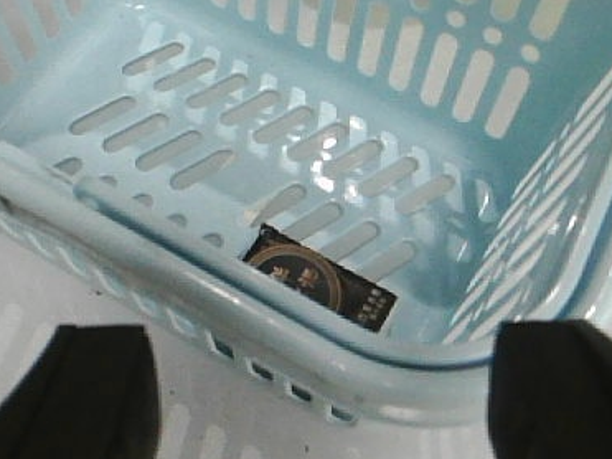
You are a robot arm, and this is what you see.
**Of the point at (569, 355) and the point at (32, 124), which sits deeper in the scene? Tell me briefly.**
The point at (32, 124), it's more distant.

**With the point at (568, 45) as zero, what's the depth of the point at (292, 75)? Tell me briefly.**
It's 4 in farther away.

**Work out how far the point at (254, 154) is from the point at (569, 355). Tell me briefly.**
My estimate is 14 in.

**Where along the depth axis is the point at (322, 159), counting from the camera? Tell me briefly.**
Looks like 17 in.

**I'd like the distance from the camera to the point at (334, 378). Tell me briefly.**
Looks like 8 in.

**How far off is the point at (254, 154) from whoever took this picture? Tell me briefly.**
I'd say 17 in.

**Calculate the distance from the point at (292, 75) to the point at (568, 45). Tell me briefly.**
They're about 6 in apart.

